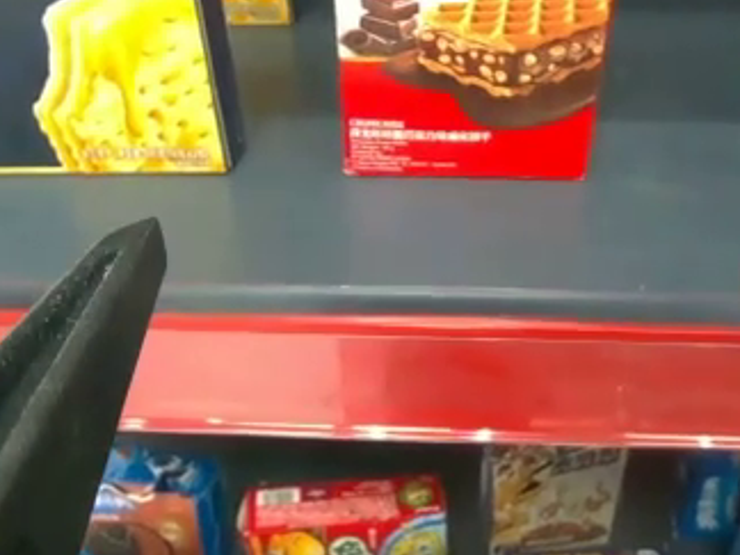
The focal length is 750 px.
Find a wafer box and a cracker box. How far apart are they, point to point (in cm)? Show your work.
Wafer box: at (476, 17), depth ≈ 25.8 cm
Cracker box: at (7, 30), depth ≈ 27.5 cm
Offset across the image ≈ 17.2 cm
Depth offset = 27.5 − 25.8 = 1.7 cm
Straight-line distance = √(offset across the image² + depth offset²) = √(17.2² + 1.7²) = 17.3 cm
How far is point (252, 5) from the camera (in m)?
0.440
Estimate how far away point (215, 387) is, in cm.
25.0
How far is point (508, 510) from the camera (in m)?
0.596
